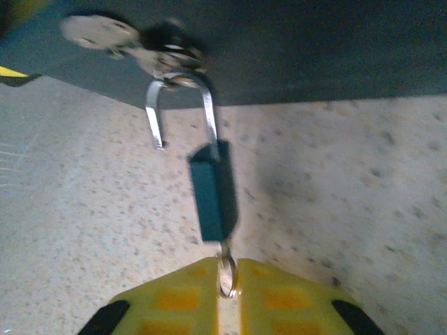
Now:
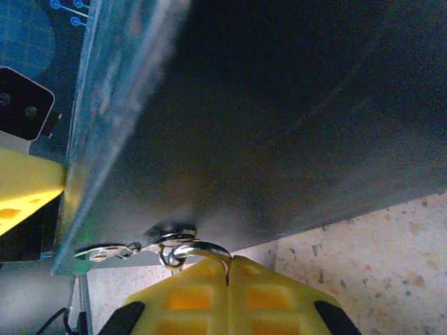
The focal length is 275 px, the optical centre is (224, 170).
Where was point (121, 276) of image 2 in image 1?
[36, 189]
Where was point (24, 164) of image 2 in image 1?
out of view
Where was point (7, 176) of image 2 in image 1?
out of view
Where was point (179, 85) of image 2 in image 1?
moved
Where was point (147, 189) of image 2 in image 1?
out of view
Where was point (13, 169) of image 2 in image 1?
out of view
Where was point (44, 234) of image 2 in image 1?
out of view
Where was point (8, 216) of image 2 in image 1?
out of view
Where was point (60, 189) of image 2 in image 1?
out of view
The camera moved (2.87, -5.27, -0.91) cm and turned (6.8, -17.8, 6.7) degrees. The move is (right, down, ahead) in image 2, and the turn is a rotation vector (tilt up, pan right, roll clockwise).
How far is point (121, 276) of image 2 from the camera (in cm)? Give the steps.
In image 1: (36, 189)
Lens distortion: small
Without the rotation = (36, 189) rotated by (-6.8, 17.8, -6.7) degrees = (145, 232)
Shift in y = 232 - 276 = -44 px
Pixels from centre = 232 - 170 = 62 px
Depth = (focal length * move down - pixels from centre * move ahead) / shift = (275 * (-5.27) - 62 * (-0.91)) / (-44) = (-1449.25 - (-56.42)) / (-44) = -1392.83 / (-44) = 31.7 cm
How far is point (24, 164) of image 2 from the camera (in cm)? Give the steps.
In image 1: out of view, so can't triangulate
Estimated depth: about 12.9 cm
